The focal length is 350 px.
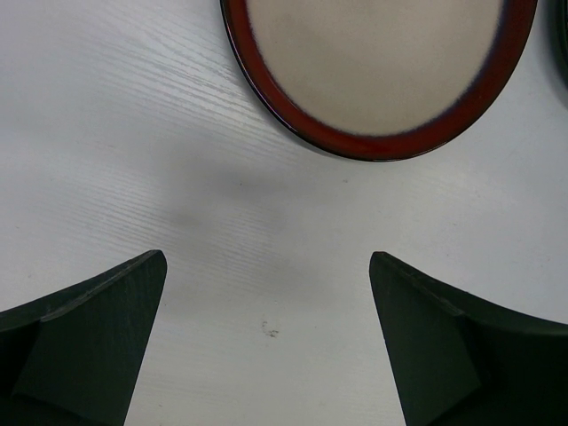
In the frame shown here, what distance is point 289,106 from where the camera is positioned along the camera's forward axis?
0.718ft

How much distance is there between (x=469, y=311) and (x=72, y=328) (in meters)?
0.095

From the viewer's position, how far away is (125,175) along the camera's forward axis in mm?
220

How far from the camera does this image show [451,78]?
0.802ft

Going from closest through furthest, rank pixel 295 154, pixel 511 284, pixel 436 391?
pixel 436 391
pixel 295 154
pixel 511 284

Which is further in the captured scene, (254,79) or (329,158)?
(329,158)

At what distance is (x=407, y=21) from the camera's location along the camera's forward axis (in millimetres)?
230

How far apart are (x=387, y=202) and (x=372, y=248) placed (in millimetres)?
37

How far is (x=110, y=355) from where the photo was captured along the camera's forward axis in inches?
4.01

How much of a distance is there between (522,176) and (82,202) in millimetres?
330

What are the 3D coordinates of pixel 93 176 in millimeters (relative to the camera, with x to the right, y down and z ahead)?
(-118, -27, 217)

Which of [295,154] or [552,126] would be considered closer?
[295,154]

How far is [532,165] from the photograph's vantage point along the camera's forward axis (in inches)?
10.97

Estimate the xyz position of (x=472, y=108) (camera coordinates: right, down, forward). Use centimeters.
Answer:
(13.2, -7.5, 23.6)

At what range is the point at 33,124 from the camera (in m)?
0.203

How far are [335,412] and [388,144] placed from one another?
9.14 inches

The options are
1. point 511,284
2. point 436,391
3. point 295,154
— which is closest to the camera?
point 436,391

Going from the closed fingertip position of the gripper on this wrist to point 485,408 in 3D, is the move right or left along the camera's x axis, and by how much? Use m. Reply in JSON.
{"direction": "right", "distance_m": 0.048}

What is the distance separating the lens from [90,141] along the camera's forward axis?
21.2 centimetres

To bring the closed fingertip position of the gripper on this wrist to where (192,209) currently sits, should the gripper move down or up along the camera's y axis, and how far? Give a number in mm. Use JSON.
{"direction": "up", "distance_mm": 23}

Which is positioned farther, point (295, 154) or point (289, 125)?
point (295, 154)

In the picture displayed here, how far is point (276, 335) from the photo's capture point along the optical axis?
271mm

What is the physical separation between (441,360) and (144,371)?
0.236 m

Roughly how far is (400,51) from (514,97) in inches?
3.98

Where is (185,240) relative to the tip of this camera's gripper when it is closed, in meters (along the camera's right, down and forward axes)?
(-0.060, -0.002, 0.089)

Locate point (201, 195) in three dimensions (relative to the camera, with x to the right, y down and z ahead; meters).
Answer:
(-0.053, -0.015, 0.233)

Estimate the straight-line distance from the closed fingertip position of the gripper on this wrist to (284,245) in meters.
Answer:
0.104
